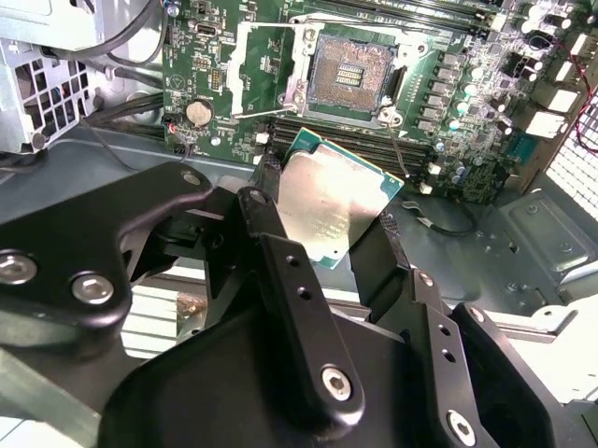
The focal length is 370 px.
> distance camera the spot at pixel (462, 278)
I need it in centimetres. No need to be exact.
roughly 26 centimetres
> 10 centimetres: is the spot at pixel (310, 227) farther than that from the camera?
yes
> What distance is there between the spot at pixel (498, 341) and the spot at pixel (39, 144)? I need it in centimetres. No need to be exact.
roughly 29 centimetres
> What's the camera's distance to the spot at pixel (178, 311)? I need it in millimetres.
roughly 471 millimetres
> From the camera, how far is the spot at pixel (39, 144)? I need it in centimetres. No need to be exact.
roughly 25 centimetres
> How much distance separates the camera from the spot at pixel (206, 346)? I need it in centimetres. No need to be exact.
roughly 7 centimetres
